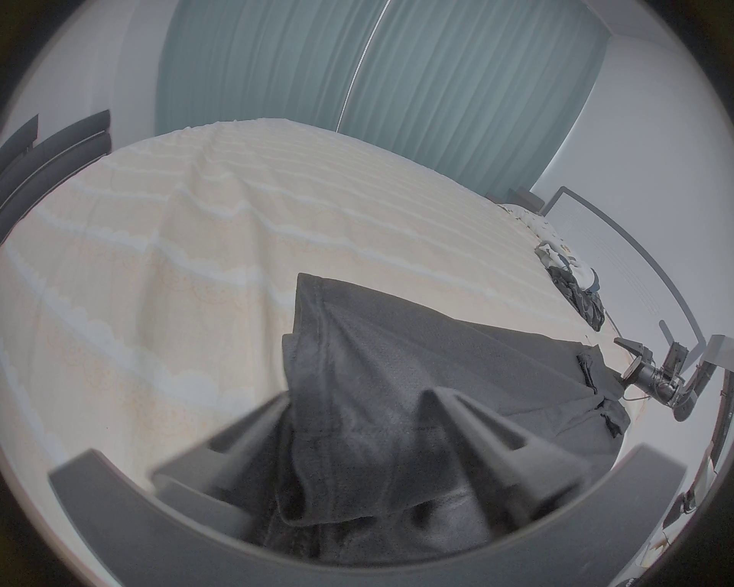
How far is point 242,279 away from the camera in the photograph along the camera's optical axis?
118mm

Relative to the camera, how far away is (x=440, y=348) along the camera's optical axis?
14.7 centimetres

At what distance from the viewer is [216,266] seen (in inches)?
4.54

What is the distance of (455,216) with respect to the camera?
1.400 feet

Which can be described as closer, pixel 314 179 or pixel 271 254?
pixel 271 254

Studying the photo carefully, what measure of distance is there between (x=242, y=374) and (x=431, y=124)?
5.477 feet

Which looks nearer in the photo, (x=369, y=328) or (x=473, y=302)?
(x=369, y=328)

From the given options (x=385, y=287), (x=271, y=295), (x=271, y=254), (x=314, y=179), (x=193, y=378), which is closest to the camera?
(x=193, y=378)

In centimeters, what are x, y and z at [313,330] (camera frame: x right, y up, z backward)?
(-3.2, -2.2, -11.6)

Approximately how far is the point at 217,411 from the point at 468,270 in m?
0.291

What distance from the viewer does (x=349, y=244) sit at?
7.46 inches

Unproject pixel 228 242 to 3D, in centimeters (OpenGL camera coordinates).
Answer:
(-10.7, 3.9, -13.2)

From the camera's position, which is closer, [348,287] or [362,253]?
[348,287]

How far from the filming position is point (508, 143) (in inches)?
43.85

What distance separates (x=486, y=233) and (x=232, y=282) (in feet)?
1.757

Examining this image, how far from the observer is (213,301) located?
100mm

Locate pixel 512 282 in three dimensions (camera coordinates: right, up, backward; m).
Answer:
(0.253, 0.018, -0.297)

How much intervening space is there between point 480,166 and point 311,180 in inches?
65.73

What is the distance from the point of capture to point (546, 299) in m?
0.333

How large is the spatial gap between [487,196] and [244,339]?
2011 mm

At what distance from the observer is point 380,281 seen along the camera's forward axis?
0.557ft

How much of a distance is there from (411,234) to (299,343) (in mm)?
212

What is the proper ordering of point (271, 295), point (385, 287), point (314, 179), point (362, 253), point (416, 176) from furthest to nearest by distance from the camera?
point (416, 176) → point (314, 179) → point (362, 253) → point (385, 287) → point (271, 295)
